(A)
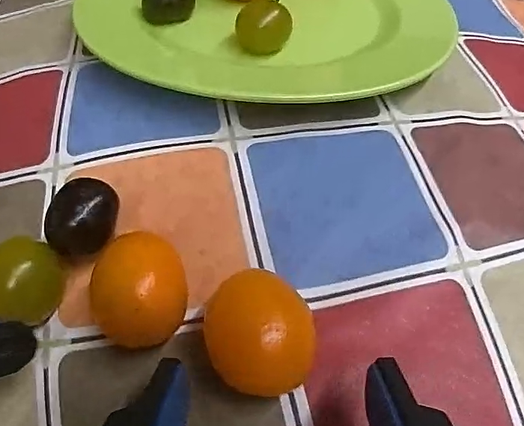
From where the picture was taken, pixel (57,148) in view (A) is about 7.4 in away.
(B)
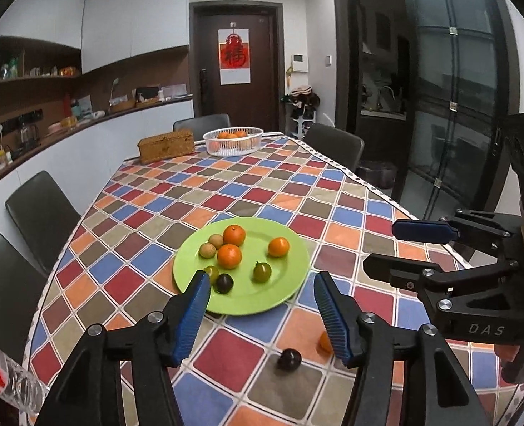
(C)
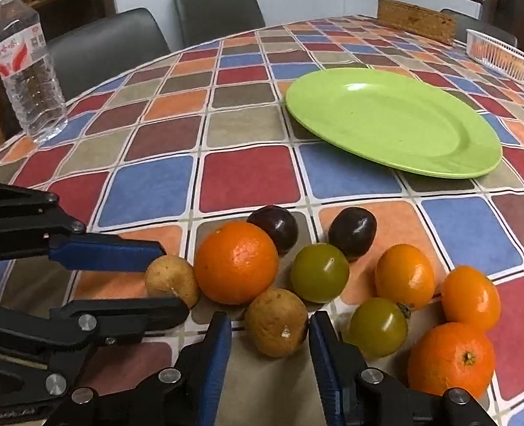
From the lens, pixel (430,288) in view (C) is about 4.8 in away.
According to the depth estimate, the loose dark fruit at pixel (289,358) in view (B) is 8.1 in from the camera.
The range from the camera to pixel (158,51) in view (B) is 54.1 in.
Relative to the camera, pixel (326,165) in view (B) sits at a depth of 30.0 in.
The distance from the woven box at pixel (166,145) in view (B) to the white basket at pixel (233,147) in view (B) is 11.9 in.
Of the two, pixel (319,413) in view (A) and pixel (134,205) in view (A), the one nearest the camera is pixel (319,413) in view (A).
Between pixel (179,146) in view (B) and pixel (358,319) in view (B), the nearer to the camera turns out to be pixel (358,319) in view (B).
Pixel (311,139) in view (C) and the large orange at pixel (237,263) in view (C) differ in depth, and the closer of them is the large orange at pixel (237,263) in view (C).
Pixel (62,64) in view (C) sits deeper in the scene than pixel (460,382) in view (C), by 21.9 in.
